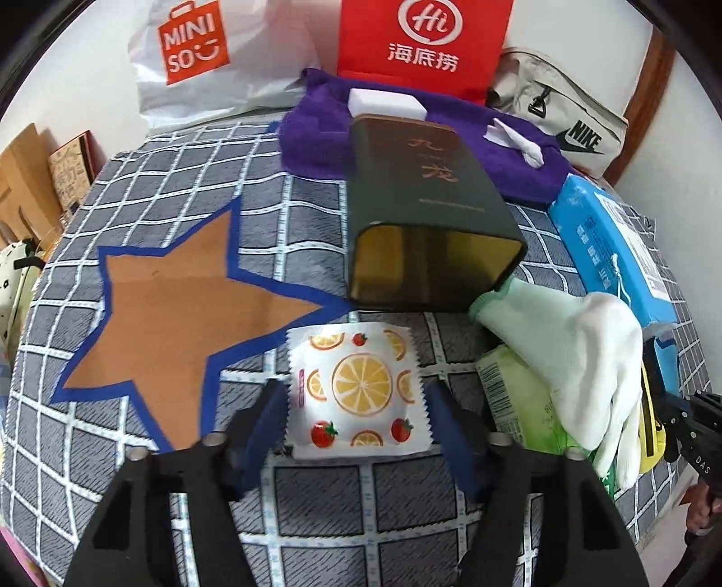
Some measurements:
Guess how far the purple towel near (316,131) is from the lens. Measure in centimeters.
16.9cm
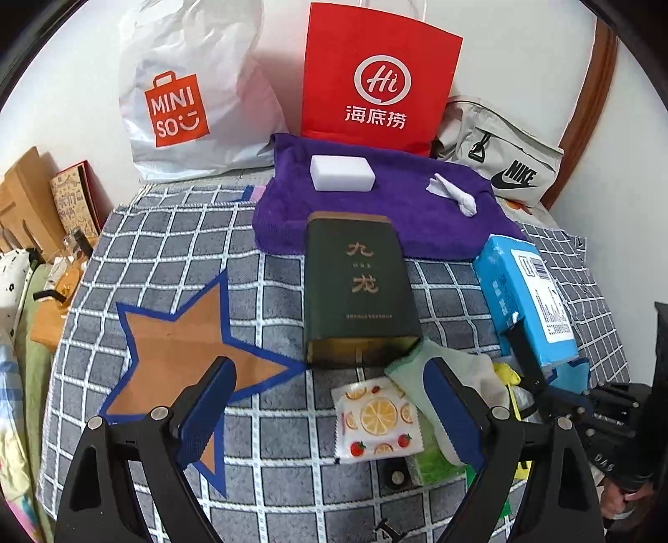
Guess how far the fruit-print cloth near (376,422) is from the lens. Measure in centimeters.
16.1cm
